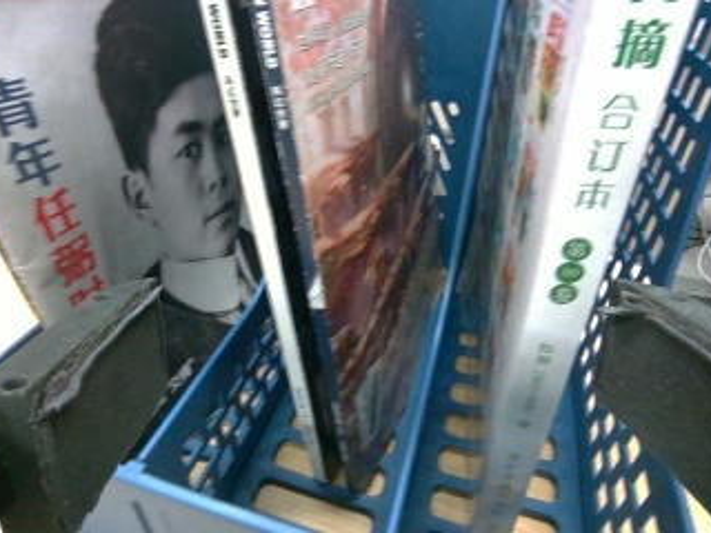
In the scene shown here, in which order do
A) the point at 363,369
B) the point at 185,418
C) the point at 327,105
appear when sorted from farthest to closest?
the point at 363,369, the point at 185,418, the point at 327,105

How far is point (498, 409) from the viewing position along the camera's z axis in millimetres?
167

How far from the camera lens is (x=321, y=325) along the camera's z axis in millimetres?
174

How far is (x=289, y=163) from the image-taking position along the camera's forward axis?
142mm

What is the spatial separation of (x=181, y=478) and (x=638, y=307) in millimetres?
163

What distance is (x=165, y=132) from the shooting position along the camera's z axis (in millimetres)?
229

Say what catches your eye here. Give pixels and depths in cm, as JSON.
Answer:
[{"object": "white book", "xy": [578, 223], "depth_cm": 12.0}]

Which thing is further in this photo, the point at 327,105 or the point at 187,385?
the point at 187,385

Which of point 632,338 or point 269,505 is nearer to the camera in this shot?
point 632,338

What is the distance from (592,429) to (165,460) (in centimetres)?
20.2

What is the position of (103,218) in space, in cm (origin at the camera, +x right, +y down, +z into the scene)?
(-10.6, -2.0, 19.7)

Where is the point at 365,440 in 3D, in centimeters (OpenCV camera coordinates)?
(0.4, 8.2, 22.7)

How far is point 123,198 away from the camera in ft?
0.679

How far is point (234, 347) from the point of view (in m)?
0.205

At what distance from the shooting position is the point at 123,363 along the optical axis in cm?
7.5

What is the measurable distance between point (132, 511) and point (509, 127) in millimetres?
201

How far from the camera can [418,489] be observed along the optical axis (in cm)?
24.0
